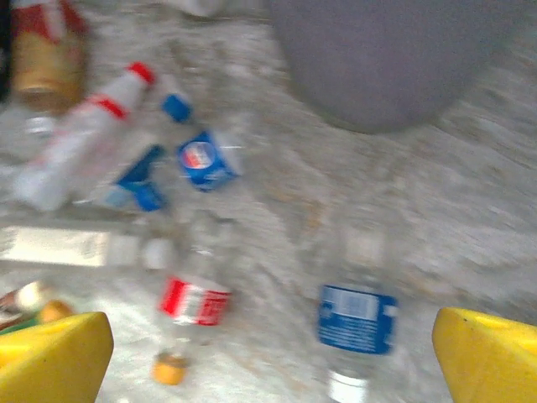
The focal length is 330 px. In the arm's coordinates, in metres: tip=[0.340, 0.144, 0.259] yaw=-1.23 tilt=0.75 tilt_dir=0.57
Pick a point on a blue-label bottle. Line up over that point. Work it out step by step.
Blue-label bottle: at (357, 317)
Where the gripper would land: (319, 306)
Error right in the image ≈ 0.029 m
Error up in the image ≈ -0.008 m
Image right, in the arm's axes = (cos(yaw), sin(yaw)) = (cos(-1.23), sin(-1.23)) = (0.334, -0.942)
Image up, in the arm's axes = (-sin(yaw), cos(yaw)) = (0.942, 0.334)
Move = error right × image right + error up × image up = 0.029 × (0.334, -0.942) + (-0.008) × (0.942, 0.334) = (0.002, -0.030) m
Target = tip + move = (0.340, 0.144) + (0.002, -0.030) = (0.342, 0.114) m
Length of the move = √(0.002² + (-0.030)²) = 0.030 m
Lined up to begin with (within 0.02 m)? 0.030 ≥ 0.02, so no
